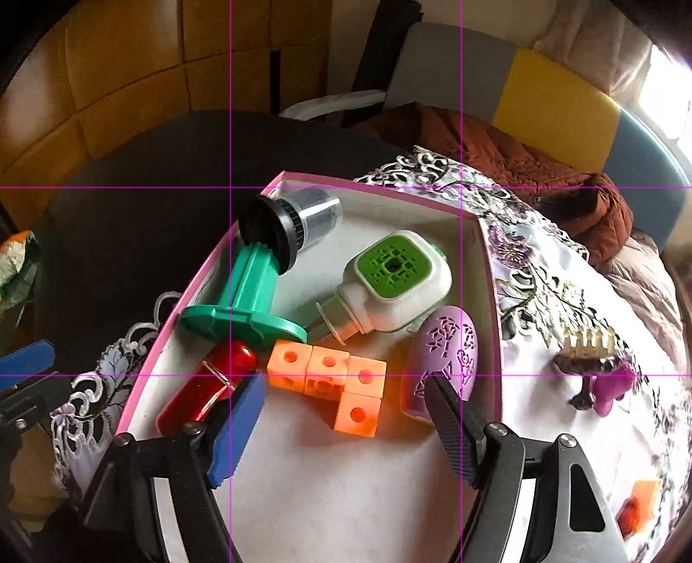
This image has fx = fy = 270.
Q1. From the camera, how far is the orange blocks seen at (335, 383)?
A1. 12.7cm

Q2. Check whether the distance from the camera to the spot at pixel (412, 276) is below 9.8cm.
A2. No

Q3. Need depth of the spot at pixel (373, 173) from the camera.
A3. 29.4cm

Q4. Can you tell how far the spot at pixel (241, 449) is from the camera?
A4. 8.1cm

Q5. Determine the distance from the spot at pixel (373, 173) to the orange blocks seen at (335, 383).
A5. 26.0cm

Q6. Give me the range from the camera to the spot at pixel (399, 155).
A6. 33.5cm

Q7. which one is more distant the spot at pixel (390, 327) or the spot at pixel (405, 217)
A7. The spot at pixel (405, 217)

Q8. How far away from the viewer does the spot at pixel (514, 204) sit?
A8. 28.8cm

